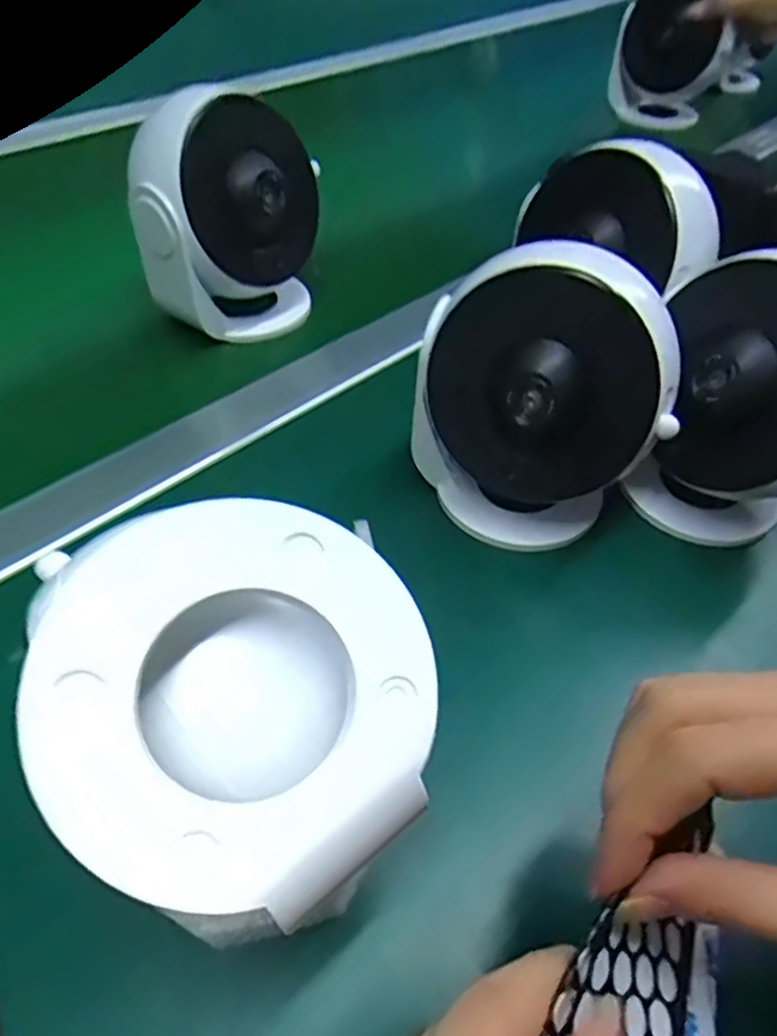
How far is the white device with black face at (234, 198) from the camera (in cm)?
40.6
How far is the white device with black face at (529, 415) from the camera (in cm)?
31.1
